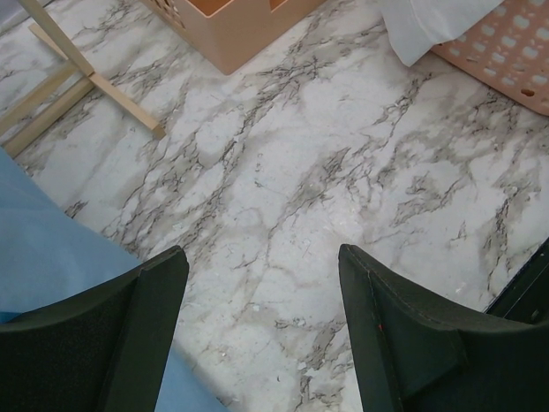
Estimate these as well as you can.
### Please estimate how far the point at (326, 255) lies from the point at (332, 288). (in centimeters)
roughly 3.3 cm

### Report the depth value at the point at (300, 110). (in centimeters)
roughly 41.2 cm

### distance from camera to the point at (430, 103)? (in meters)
roughly 0.397 m

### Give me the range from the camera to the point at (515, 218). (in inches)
roughly 13.4 in

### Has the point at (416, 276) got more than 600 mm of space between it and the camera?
nope

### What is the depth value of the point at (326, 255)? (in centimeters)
roughly 34.9 cm

